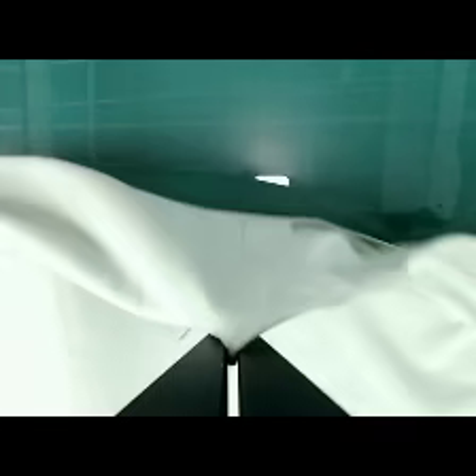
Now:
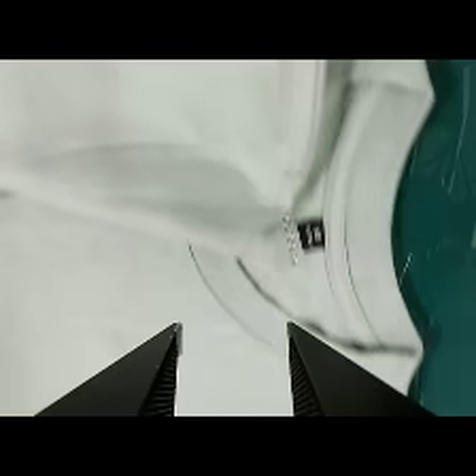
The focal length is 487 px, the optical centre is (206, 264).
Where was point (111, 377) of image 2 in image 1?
on the gripper
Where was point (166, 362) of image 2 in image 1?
on the gripper
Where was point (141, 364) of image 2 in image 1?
on the gripper
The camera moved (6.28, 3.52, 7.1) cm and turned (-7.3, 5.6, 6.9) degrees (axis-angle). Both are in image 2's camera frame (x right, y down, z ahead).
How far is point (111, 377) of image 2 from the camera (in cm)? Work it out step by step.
Match in image 1: it moves with the camera, so can't triangulate
Depth by eye ≈ 12.4 cm
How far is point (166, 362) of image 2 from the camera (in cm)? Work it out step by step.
Match in image 1: it moves with the camera, so can't triangulate
Depth by eye ≈ 14.5 cm
